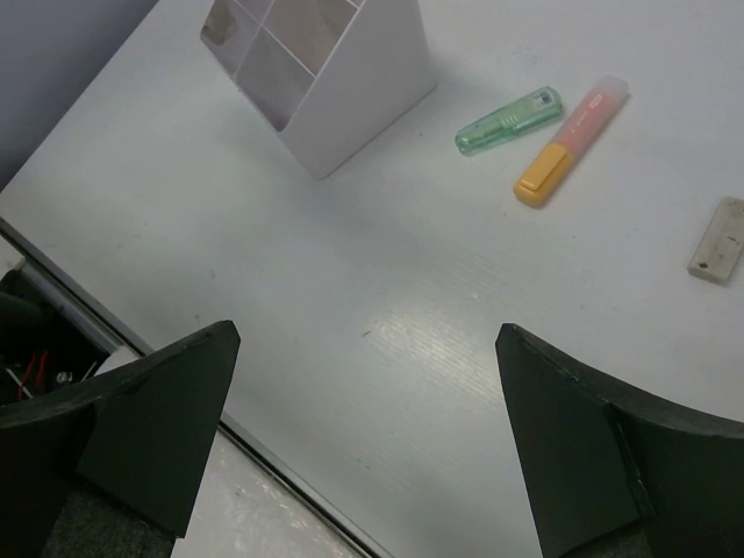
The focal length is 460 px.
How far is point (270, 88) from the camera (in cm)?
41.2
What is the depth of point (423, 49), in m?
0.369
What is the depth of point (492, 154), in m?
0.364
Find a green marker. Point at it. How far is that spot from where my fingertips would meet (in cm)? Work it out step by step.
Where the fingertips would meet: at (364, 334), depth ~ 14.9 cm
Green marker: at (541, 107), depth ~ 35.3 cm
Ahead = object depth - fingertip depth = 35.3 - 14.9 = 20.4 cm
Right of the fingertips ~ 12.9 cm
Down from the fingertips ~ -15.0 cm
Straight-line distance = sqrt(ahead**2 + right**2 + down**2) = sqrt(20.4**2 + 12.9**2 + (-15.0)**2) = 28.4 cm
